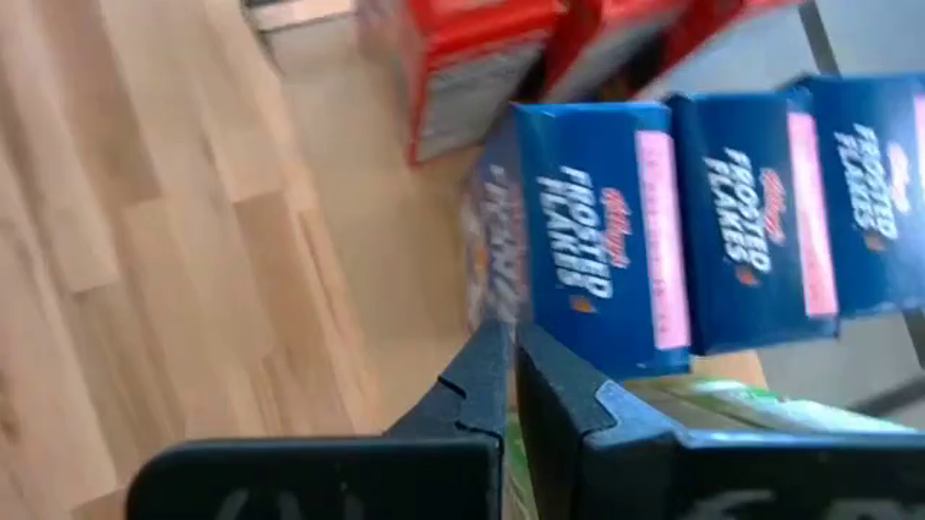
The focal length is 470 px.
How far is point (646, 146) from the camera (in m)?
0.120
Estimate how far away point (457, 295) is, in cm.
23.1
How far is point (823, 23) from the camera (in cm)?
145.4
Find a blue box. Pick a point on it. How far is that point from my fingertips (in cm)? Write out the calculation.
Where the fingertips would meet: pixel (515, 341), depth: about 10.9 cm
Blue box: pixel (869, 109), depth: about 13.1 cm
Ahead = object depth - fingertip depth = 13.1 - 10.9 = 2.2 cm
Right of the fingertips: about 10.2 cm
Down from the fingertips: about -6.2 cm
Straight-line distance = sqrt(ahead^2 + right^2 + down^2) = sqrt(2.2^2 + 10.2^2 + (-6.2)^2) = 12.1 cm
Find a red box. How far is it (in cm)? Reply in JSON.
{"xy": [609, 28], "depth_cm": 13.0}
